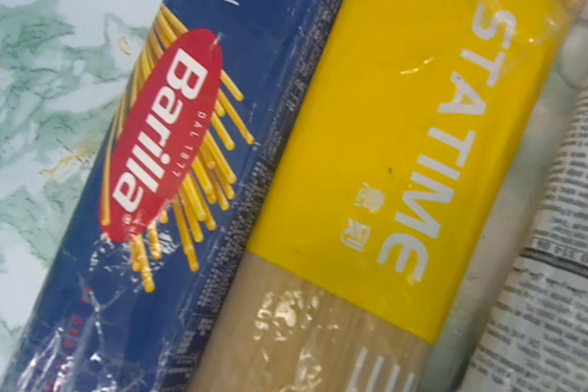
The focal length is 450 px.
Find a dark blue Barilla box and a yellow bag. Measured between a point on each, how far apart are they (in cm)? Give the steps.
Dark blue Barilla box: at (183, 137), depth ≈ 17.1 cm
Yellow bag: at (405, 102), depth ≈ 16.3 cm
Gap across the image ≈ 8.1 cm
Depth gap = 17.1 - 16.3 = 0.8 cm
Straight-line distance = √(gap across the image² + depth gap²) = √(8.1² + 0.8²) = 8.1 cm
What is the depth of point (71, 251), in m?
0.17
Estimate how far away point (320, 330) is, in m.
0.15
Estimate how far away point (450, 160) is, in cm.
15.7
